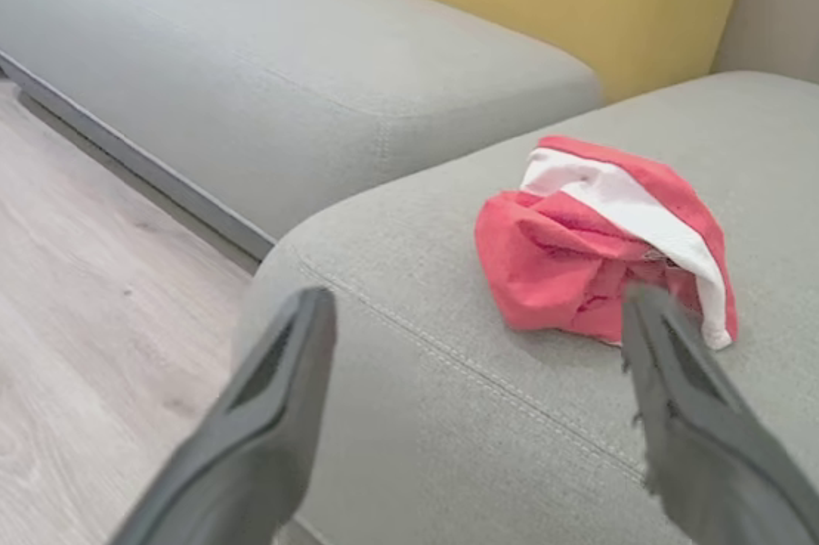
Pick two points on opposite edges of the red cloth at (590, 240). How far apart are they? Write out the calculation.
Actual size ≈ 16.3 cm
Opposite edges: (476, 224), (724, 260)
Size in pixels = √((724 − 476)² + (260 − 224)²) = 251 px
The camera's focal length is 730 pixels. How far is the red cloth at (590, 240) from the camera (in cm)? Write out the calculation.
Depth = focal length × actual size ÷ size in pixels = 730 × 16.3 ÷ 251 = 47.4 cm
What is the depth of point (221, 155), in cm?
102.3
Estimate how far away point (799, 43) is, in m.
1.329
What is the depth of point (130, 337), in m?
0.935
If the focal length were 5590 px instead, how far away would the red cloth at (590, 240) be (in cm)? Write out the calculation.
Depth = focal length × actual size ÷ size in pixels = 5590 × 16.3 ÷ 251 = 363.0 cm
